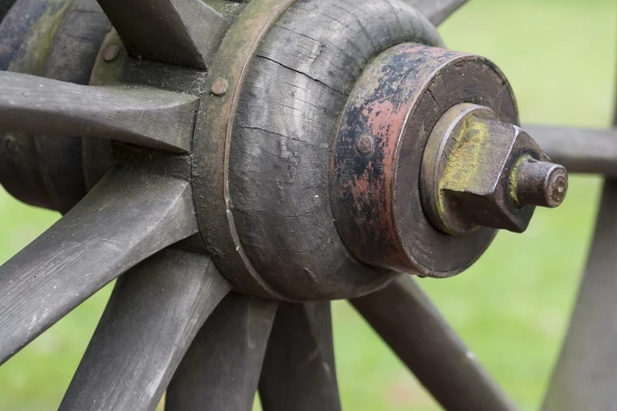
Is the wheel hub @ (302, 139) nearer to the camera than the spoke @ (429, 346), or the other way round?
The wheel hub.
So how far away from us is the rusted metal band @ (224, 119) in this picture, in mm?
1007 millimetres.
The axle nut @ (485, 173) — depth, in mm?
1010 millimetres.
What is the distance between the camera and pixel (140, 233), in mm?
994 millimetres.
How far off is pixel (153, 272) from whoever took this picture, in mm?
1050 millimetres.
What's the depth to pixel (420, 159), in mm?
1023 millimetres.
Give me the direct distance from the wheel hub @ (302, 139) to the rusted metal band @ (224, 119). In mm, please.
47 millimetres.
